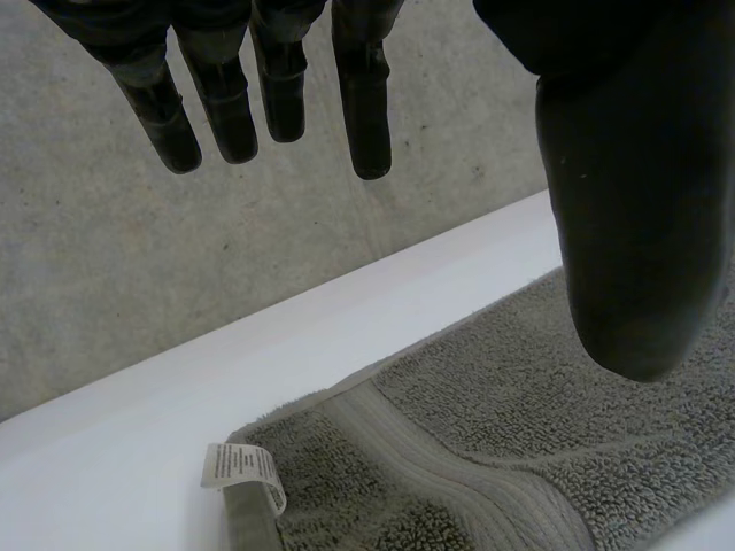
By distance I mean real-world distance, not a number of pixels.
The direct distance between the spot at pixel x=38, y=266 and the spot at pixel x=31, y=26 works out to 26.9 cm.
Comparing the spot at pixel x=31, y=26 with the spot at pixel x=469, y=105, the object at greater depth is the spot at pixel x=469, y=105.
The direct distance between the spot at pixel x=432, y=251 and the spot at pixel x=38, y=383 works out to 53.3 cm.
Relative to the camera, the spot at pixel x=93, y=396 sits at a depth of 51.6 cm.
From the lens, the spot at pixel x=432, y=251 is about 64.7 cm away.
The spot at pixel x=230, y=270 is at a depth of 61.7 cm.
